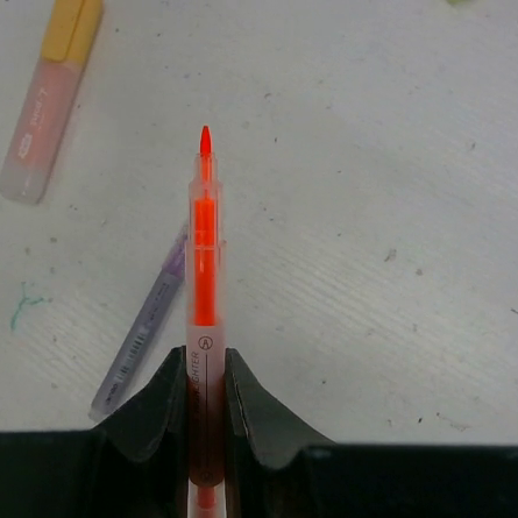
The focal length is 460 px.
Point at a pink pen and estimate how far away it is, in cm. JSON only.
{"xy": [75, 18], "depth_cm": 23.5}
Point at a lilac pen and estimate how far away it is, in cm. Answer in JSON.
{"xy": [149, 319], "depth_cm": 23.0}
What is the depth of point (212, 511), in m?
0.123
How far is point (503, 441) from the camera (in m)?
0.203
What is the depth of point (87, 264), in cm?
23.8
